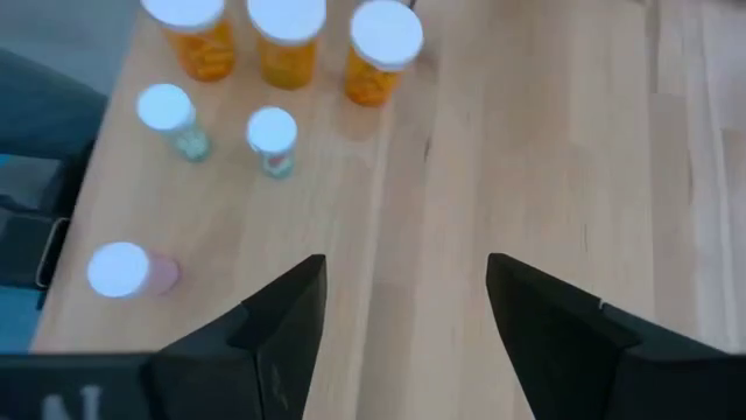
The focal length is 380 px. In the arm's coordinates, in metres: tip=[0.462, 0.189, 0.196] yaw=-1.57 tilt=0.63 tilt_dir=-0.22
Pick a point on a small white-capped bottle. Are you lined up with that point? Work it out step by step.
Small white-capped bottle: pixel (167, 112)
Going straight down, the gripper lands at: (353, 290)
Offset right in the picture ≈ -0.109 m
Offset up in the picture ≈ 0.089 m
Picture right, in the arm's axes = (cos(yaw), sin(yaw)) = (cos(-1.57), sin(-1.57)) = (0.001, -1.000)
Picture up, in the arm's axes = (-sin(yaw), cos(yaw)) = (1.000, 0.001)
Move = offset right × picture right + offset up × picture up = -0.109 × (0.001, -1.000) + 0.089 × (1.000, 0.001) = (0.089, 0.109) m
Goal = tip + move = (0.462, 0.189) + (0.089, 0.109) = (0.551, 0.298) m
Distance to move = √(0.089² + 0.109²) = 0.141 m
Lined up (within 0.02 m)? 0.141 ≥ 0.02, so no
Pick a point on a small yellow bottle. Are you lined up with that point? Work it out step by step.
Small yellow bottle: pixel (387, 39)
Going straight down, the gripper lands at: (353, 290)
Offset right in the picture ≈ 0.010 m
Offset up in the picture ≈ 0.147 m
Picture right, in the arm's axes = (cos(yaw), sin(yaw)) = (cos(-1.57), sin(-1.57)) = (0.001, -1.000)
Picture up, in the arm's axes = (-sin(yaw), cos(yaw)) = (1.000, 0.001)
Move = offset right × picture right + offset up × picture up = 0.010 × (0.001, -1.000) + 0.147 × (1.000, 0.001) = (0.147, -0.010) m
Goal = tip + move = (0.462, 0.189) + (0.147, -0.010) = (0.609, 0.179) m
Distance to move = √(0.147² + (-0.010)²) = 0.147 m
Lined up (within 0.02 m)? 0.147 ≥ 0.02, so no
